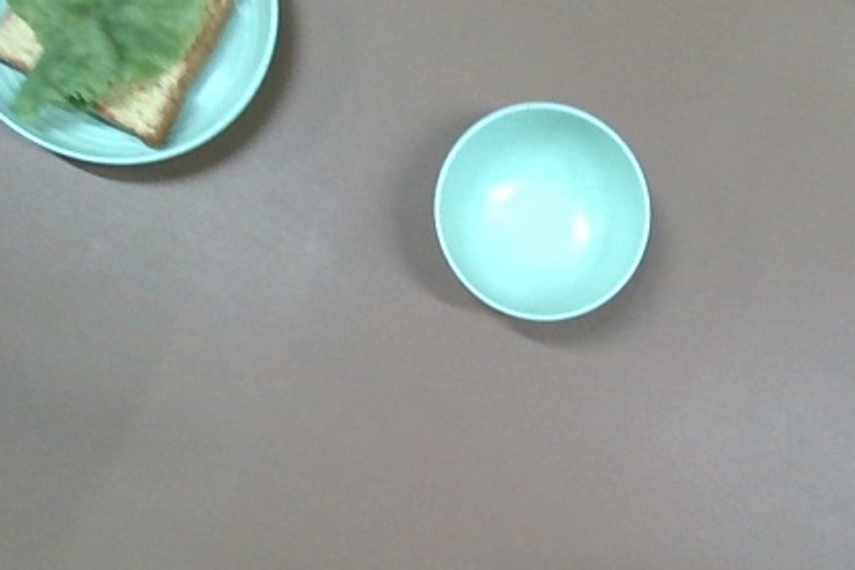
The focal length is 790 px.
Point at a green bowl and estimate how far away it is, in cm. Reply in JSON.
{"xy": [544, 200], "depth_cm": 53.7}
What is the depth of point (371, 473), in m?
0.536
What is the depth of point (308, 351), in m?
0.529
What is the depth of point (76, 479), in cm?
51.3
